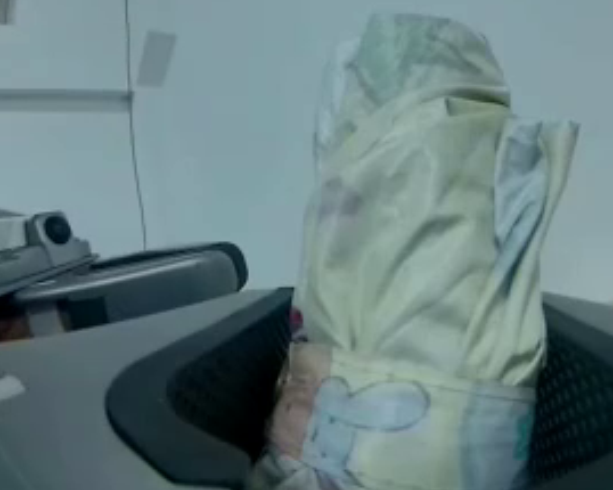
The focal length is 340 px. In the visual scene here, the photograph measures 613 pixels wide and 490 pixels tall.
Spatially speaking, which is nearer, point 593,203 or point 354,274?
point 354,274

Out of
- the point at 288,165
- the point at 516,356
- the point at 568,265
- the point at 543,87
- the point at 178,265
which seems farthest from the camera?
the point at 288,165

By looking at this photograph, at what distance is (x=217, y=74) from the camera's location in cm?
90.2

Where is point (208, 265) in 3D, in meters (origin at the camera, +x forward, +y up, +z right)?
(0.158, -0.010, -0.042)

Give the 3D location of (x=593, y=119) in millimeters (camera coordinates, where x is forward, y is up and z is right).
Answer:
(368, 159, 421)

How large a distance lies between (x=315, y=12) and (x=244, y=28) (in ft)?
0.81

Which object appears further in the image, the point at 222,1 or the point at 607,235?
the point at 222,1

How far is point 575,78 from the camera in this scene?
364 mm

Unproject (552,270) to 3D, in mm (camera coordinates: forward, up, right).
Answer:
(490, -67, 394)

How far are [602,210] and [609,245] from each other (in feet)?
0.19

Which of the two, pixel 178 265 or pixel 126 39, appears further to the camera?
pixel 126 39

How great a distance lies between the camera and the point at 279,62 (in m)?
0.74

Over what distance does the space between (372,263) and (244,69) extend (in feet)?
2.92

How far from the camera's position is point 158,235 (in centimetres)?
118.7

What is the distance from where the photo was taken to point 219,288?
0.16 meters

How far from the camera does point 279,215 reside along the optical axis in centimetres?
88.1

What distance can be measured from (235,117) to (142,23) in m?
0.51

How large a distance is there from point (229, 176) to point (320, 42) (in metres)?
0.47

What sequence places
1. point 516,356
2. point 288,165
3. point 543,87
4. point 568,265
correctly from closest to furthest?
point 516,356
point 543,87
point 568,265
point 288,165

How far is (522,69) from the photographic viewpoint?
41.1 cm

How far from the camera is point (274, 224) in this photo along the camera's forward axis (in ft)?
2.96

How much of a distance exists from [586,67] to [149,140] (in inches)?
49.02

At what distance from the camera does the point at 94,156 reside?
3.380 feet
